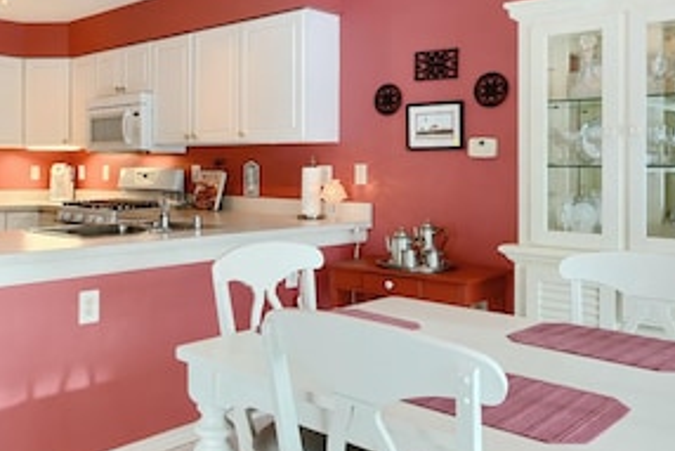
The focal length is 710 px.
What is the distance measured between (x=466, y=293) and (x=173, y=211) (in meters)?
2.19

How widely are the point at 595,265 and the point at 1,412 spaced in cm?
206

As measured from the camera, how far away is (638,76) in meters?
2.87

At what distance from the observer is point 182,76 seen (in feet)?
14.3

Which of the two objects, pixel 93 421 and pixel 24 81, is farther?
pixel 24 81

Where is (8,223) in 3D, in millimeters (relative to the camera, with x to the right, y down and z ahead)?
(-2488, -10, 5034)

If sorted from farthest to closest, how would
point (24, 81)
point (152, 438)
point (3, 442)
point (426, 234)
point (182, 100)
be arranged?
point (24, 81), point (182, 100), point (426, 234), point (152, 438), point (3, 442)

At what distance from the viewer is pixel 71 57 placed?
528cm

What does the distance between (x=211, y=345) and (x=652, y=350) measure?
110cm

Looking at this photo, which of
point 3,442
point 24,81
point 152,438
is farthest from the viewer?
point 24,81

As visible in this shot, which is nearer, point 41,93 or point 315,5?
point 315,5

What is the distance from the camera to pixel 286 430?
1437 mm

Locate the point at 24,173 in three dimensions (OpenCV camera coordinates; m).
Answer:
(-2.62, -0.43, 5.58)

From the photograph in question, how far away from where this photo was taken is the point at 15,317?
245cm

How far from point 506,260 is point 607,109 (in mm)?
875

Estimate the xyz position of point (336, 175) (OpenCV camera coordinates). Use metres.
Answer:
(-0.03, -0.29, 4.10)

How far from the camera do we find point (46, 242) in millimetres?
2648

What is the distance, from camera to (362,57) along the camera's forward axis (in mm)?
3938

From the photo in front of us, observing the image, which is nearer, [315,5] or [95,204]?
[315,5]

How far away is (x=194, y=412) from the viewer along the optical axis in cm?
318

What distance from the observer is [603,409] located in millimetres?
1519

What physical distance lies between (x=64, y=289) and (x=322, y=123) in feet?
5.96

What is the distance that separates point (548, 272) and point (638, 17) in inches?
41.1
